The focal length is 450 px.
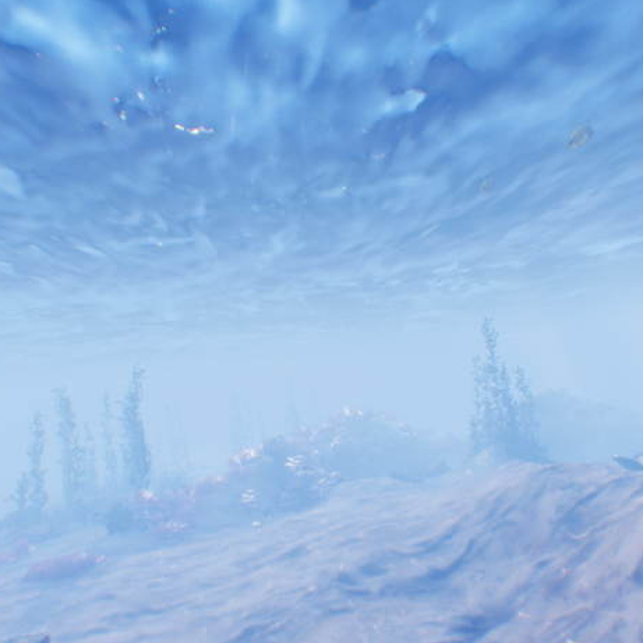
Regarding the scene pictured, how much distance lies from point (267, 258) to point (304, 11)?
13917mm

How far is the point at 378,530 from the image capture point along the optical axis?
43.2ft

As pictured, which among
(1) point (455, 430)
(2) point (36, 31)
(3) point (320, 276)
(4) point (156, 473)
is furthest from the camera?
(1) point (455, 430)

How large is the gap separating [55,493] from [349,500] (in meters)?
30.5

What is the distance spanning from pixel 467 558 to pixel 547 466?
330cm

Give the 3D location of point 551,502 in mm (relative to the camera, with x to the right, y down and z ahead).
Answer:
(5475, 4343, 10280)

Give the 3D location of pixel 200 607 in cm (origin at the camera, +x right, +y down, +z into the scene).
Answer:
(-334, 787, 1150)

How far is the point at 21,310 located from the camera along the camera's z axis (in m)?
26.8

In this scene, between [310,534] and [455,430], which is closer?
[310,534]

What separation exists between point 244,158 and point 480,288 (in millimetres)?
25080

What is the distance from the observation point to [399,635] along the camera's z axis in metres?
8.44

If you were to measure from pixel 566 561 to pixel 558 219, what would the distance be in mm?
17150

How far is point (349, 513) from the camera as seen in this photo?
1678 cm

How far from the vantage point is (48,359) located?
1807 inches

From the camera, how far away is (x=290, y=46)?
9.76m

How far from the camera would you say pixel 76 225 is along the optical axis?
1661cm

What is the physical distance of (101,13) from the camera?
28.0ft

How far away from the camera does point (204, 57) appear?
9.79 m

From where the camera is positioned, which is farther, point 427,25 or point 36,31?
point 427,25

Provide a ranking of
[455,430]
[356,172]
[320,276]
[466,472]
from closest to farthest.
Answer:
[356,172]
[466,472]
[320,276]
[455,430]

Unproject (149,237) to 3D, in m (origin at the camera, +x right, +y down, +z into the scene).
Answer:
(-6.95, -3.29, 18.42)

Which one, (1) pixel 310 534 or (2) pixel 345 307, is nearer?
(1) pixel 310 534

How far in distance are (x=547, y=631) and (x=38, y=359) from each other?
165 ft
